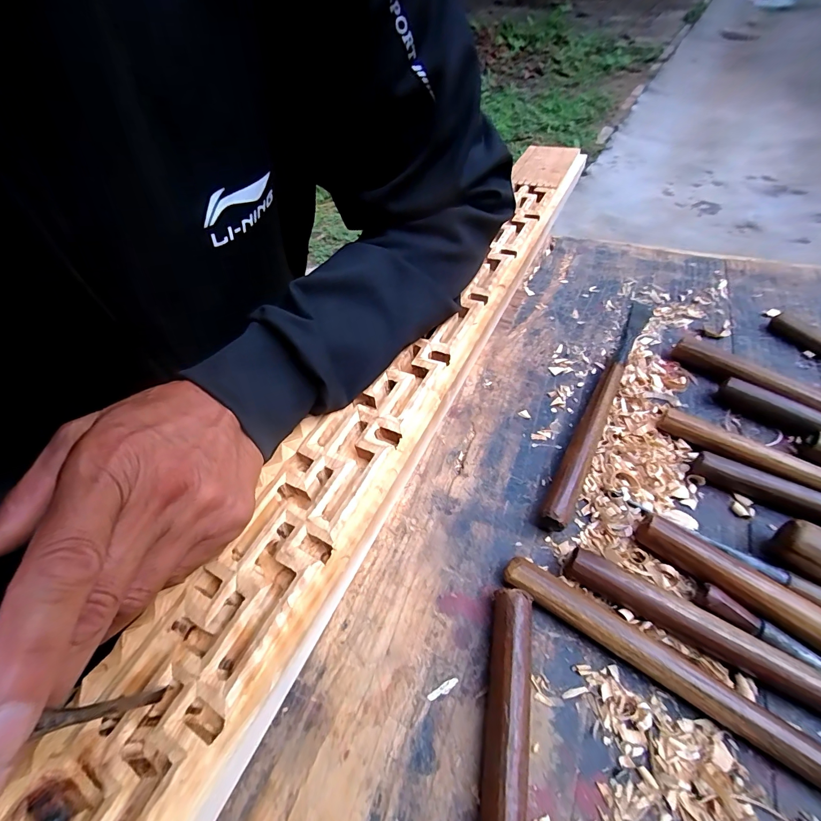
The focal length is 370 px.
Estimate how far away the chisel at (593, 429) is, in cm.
28.7
